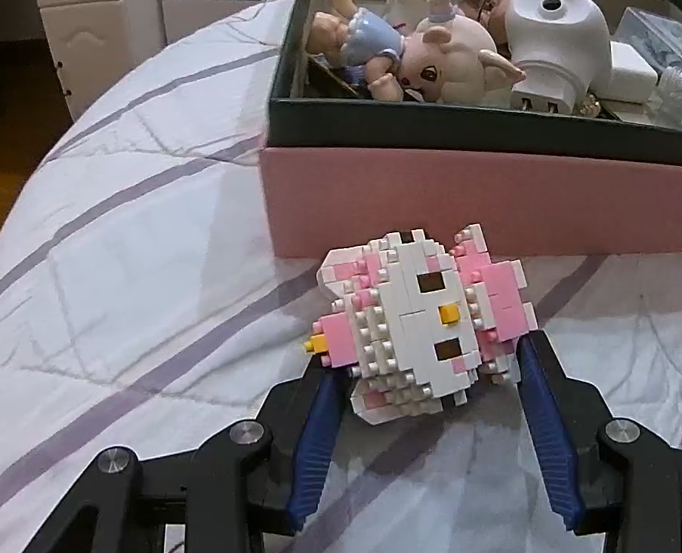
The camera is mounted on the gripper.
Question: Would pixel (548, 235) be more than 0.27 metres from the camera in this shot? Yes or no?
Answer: No

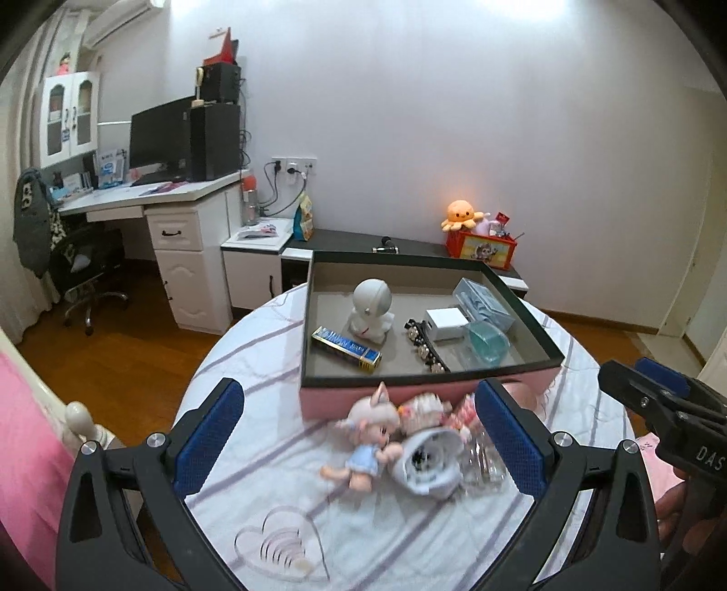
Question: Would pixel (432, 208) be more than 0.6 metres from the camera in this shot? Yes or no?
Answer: Yes

